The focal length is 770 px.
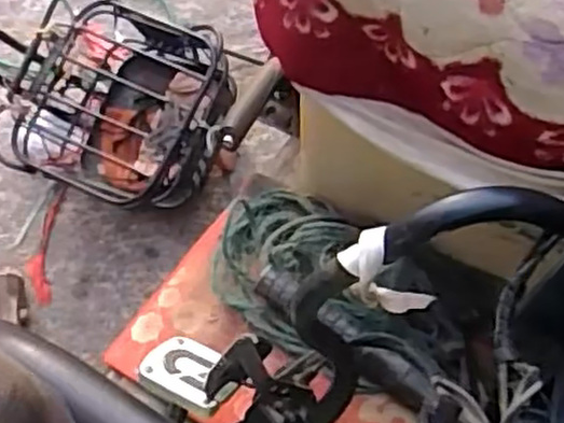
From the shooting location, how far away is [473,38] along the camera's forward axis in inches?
21.45

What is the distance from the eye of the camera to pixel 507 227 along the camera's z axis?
0.748 m

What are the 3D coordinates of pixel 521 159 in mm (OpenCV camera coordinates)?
(182, -40, 591)

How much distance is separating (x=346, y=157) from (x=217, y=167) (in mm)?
443

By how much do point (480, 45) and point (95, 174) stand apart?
0.853 m

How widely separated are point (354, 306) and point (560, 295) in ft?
1.069

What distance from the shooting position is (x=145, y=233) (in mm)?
1276

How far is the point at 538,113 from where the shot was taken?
1.798ft

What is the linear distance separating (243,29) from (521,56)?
3.438 ft

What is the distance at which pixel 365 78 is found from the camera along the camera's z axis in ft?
2.086

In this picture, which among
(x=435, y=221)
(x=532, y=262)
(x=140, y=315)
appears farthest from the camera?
(x=140, y=315)

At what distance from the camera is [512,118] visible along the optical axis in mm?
562

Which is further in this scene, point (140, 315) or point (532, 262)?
point (140, 315)

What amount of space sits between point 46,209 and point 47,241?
0.205 feet

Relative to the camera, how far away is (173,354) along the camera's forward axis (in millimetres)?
725

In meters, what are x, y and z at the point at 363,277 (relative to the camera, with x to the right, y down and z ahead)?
(0.054, 0.043, 0.511)

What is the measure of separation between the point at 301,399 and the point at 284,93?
467mm

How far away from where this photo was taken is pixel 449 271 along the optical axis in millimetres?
816

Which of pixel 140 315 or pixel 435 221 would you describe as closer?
pixel 435 221

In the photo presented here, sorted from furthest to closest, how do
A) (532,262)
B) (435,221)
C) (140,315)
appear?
(140,315) > (532,262) > (435,221)

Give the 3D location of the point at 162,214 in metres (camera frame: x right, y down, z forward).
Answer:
(-0.200, 0.005, 1.286)

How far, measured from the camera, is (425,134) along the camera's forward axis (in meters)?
0.630
